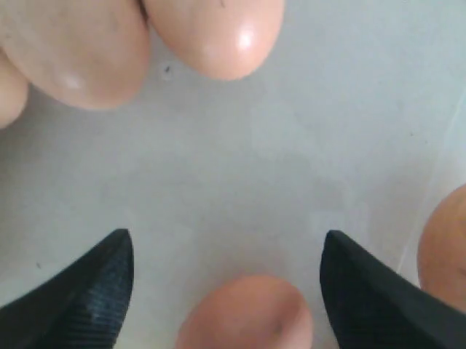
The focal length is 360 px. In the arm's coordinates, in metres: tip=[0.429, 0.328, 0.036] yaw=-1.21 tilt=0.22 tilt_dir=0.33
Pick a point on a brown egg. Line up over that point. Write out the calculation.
Brown egg: pixel (223, 38)
Where the gripper would land: (228, 223)
Error right in the image ≈ -0.002 m
Error up in the image ≈ 0.067 m
Image right, in the arm's axes = (cos(yaw), sin(yaw)) = (cos(-1.21), sin(-1.21)) = (0.353, -0.936)
Image up, in the arm's axes = (-sin(yaw), cos(yaw)) = (0.936, 0.353)
Move = error right × image right + error up × image up = -0.002 × (0.353, -0.936) + 0.067 × (0.936, 0.353) = (0.062, 0.026) m
New position = tip + move = (0.429, 0.328) + (0.062, 0.026) = (0.491, 0.354) m
Length of the move = √(0.062² + 0.026²) = 0.067 m
Lined up to begin with (within 0.02 m)? 0.067 ≥ 0.02, so no
